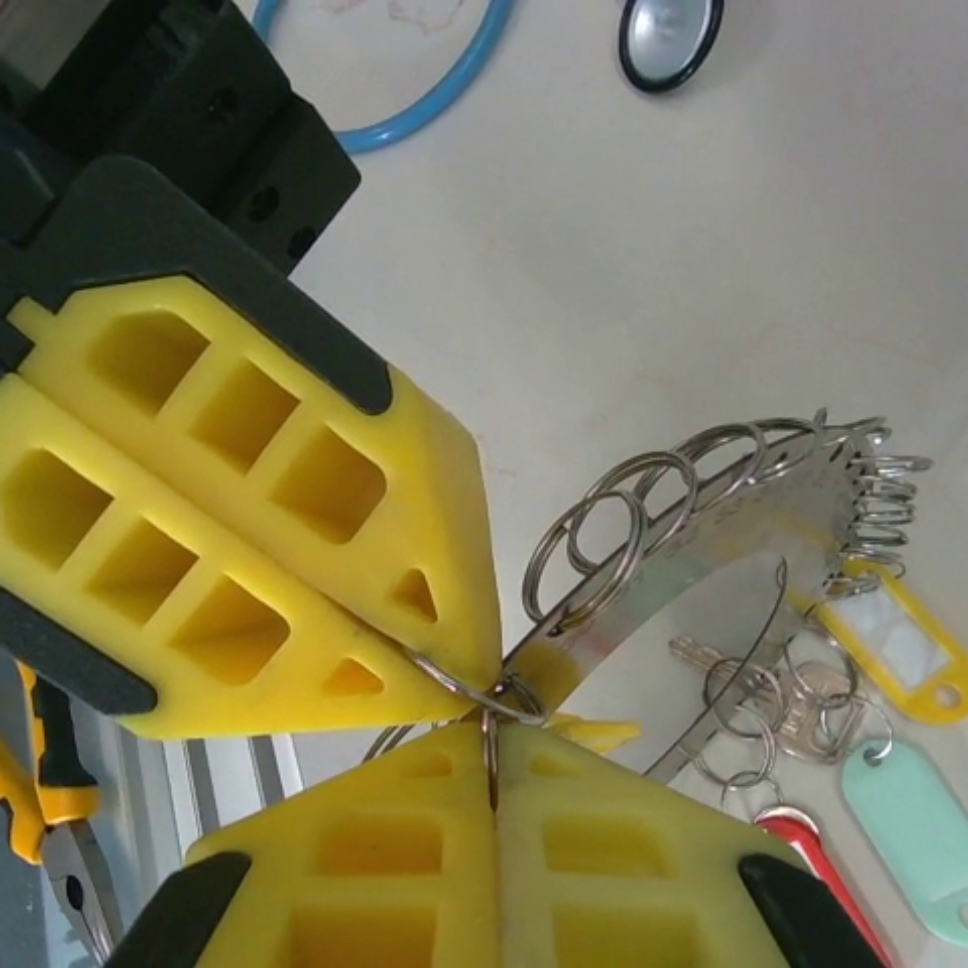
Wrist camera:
Checking alignment with the green tag: does the arm go left or right? Reply in plain English.

Right!

Where is the stethoscope at (664, 35) left-right relative to the gripper fingers, and how far? Measure in centimetres. No need to be exact. Reply in plain English.

6 centimeters to the right.

Along the gripper's forward direction, how far do the fingertips have left to the green tag? Measure in centimetres. No need to be exact. Reply in plain English.

6 centimeters forward.

